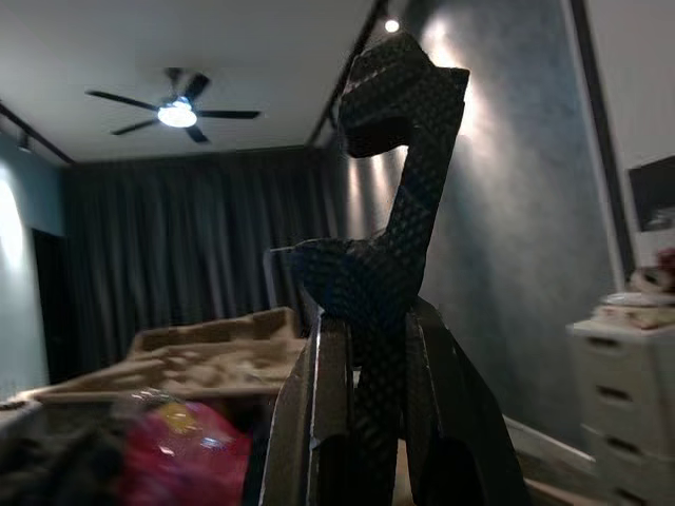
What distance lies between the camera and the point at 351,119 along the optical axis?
4.65 inches

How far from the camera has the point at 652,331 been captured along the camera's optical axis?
106.3 cm

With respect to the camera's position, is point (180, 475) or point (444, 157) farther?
point (180, 475)

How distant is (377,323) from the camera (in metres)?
0.09

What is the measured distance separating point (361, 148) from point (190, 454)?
1.176 ft

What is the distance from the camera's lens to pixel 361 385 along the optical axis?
0.289 ft

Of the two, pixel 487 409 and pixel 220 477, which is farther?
pixel 220 477

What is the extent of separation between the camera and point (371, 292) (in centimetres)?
9.3

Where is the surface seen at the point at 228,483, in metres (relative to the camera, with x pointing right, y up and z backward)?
(-0.099, -0.209, -0.374)

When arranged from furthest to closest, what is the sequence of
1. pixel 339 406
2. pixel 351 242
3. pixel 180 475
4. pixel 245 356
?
pixel 245 356 → pixel 180 475 → pixel 351 242 → pixel 339 406

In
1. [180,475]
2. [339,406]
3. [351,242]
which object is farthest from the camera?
[180,475]

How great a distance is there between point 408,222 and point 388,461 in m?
0.05

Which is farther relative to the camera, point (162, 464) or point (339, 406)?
point (162, 464)

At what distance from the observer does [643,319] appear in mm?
1104

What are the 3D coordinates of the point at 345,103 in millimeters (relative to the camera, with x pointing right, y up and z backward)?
(1, 40, -120)

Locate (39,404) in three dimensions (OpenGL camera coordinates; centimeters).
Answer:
(-35.5, -18.6, -49.9)

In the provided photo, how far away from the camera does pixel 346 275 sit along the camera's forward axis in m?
0.09

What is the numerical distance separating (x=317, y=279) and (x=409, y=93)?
5.6cm

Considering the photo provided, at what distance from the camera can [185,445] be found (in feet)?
1.25

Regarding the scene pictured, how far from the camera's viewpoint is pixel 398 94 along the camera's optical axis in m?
0.11

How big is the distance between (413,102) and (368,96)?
13 millimetres

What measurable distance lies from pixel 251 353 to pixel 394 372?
67.7 cm

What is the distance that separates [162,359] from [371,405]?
0.70 metres
